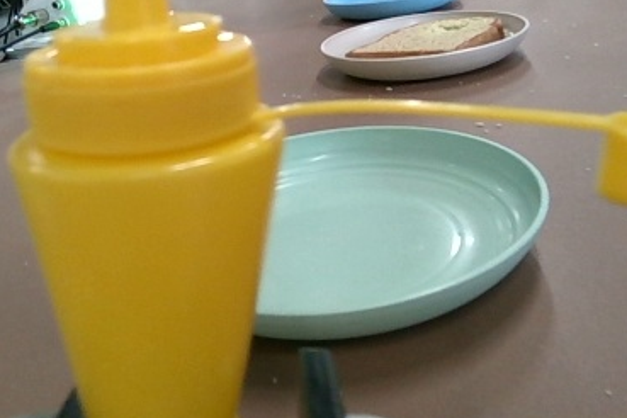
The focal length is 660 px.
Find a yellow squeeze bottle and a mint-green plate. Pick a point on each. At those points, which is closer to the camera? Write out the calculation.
Yellow squeeze bottle: at (146, 155), depth ≈ 8.0 cm
Mint-green plate: at (400, 220), depth ≈ 34.0 cm
Depths: 8.0 < 34.0
Closer: yellow squeeze bottle
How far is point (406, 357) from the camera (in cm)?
24.7
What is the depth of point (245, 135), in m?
0.086
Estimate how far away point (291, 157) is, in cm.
41.1
